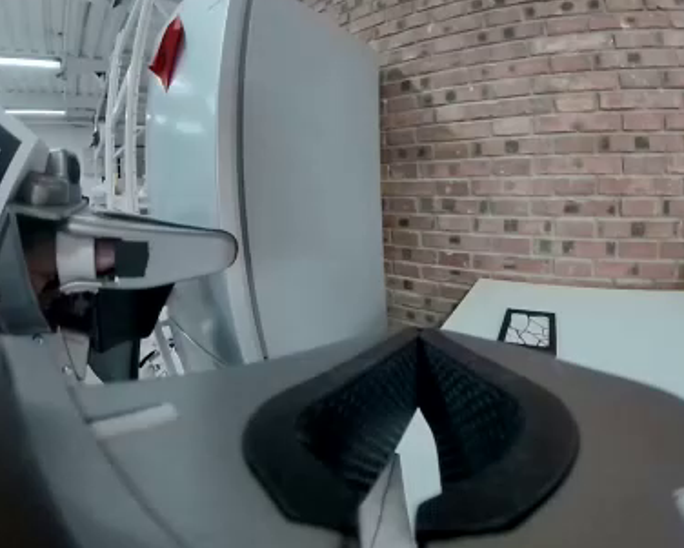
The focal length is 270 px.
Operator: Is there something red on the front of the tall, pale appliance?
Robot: Yes, something red is stuck near the top of its front.
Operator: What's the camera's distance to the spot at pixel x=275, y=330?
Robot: 627mm
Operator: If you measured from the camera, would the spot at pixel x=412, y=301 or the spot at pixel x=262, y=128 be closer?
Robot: the spot at pixel x=262, y=128
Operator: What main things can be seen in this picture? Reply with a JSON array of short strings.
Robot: ["brick wall", "refrigerator", "white table", "black-framed item with a cracked-looking pattern", "black and gray gripper", "ceiling lights", "red item"]
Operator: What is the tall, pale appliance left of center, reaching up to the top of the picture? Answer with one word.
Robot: Refrigerator
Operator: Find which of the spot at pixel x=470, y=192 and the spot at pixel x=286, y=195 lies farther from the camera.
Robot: the spot at pixel x=470, y=192
